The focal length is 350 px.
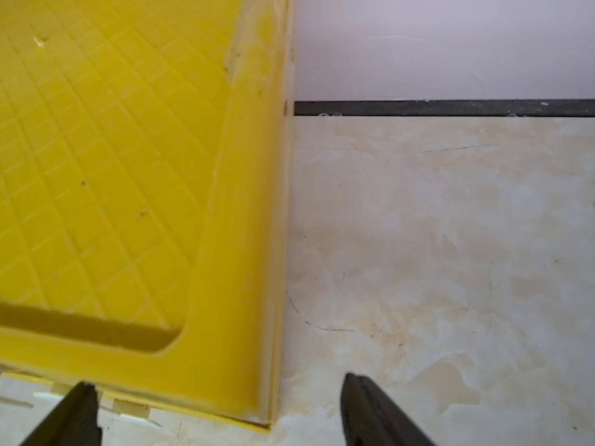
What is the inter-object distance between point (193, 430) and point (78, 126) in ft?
0.757

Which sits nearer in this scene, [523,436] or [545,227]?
[523,436]

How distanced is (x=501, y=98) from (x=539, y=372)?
27.5 cm

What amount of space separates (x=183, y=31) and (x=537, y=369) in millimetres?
306

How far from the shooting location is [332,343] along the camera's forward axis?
0.285 metres

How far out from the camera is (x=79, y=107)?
98 mm

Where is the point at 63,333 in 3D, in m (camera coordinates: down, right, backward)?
(0.023, -0.051, -0.068)

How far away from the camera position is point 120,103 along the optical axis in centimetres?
9.8

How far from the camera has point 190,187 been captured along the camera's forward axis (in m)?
0.086

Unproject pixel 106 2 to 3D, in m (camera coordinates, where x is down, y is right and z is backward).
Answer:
(-0.084, -0.077, -0.123)

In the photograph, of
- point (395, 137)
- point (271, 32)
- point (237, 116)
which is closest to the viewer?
point (237, 116)

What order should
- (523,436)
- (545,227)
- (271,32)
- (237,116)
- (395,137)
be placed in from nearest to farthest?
(237,116) → (271,32) → (523,436) → (545,227) → (395,137)

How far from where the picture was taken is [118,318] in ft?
0.229

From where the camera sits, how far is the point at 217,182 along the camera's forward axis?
84 millimetres

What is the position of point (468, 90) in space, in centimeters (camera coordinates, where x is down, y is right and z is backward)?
(-13.8, 18.3, -42.6)

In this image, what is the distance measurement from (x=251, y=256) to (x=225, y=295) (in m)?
0.011

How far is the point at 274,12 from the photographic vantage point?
11.9 centimetres

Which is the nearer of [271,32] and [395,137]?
[271,32]

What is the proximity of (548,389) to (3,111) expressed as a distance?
347 millimetres

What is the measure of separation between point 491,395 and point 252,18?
0.907 feet

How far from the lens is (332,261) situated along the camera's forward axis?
315 millimetres

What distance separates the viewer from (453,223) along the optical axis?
33.5cm

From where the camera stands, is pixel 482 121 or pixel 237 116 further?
pixel 482 121
